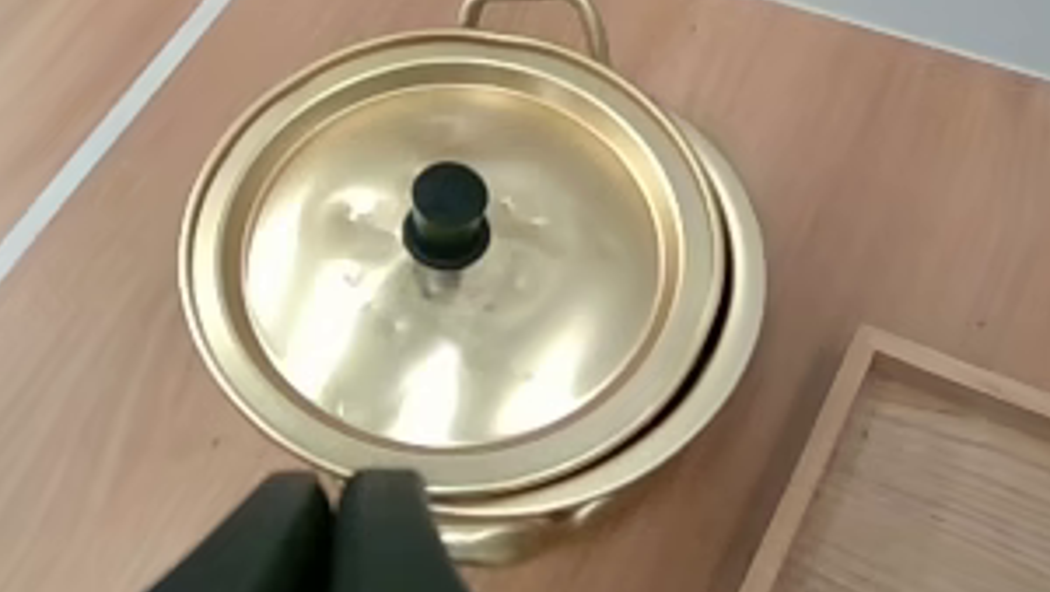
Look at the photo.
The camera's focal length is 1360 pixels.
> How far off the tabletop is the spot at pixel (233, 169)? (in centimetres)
It's 8.5 centimeters up.
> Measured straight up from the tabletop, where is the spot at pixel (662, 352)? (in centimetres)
Its height is 7.0 centimeters.
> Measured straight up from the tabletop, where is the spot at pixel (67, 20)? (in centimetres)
It's 0.0 centimeters up.
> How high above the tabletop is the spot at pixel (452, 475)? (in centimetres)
It's 7.1 centimeters up.
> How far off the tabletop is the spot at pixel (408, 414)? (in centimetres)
It's 6.9 centimeters up.
